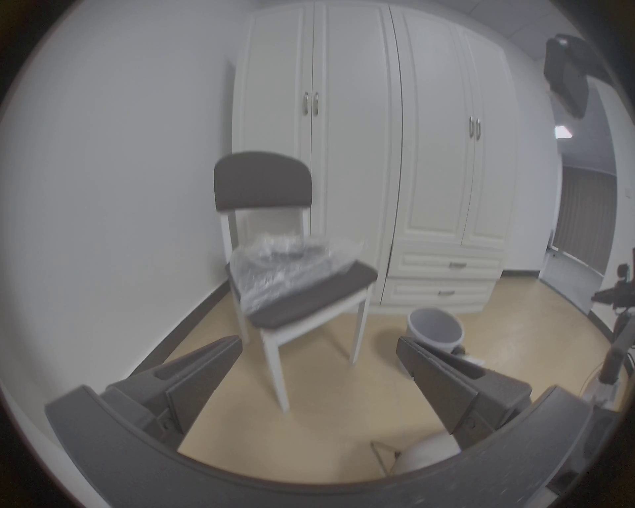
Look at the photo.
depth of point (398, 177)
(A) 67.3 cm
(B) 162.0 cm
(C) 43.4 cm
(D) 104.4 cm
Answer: A
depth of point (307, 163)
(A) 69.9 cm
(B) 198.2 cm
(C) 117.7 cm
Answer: A
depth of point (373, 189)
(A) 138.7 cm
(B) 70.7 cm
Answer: B
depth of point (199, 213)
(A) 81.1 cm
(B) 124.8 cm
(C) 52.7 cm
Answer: A
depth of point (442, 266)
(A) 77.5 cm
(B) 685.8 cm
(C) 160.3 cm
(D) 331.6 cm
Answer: A
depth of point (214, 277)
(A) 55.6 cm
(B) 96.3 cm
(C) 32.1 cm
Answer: B
